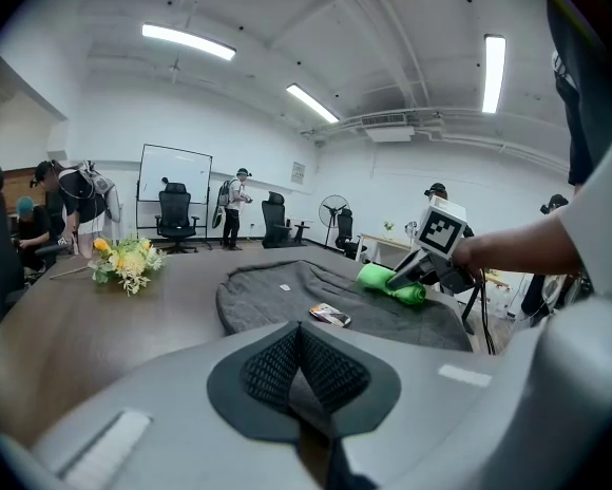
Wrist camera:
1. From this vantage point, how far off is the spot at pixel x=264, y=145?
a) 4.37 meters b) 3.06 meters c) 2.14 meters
b)
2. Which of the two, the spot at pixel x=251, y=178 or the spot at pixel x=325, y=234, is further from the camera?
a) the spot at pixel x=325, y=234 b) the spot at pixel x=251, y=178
a)
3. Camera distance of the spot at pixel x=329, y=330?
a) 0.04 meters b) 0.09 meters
b)
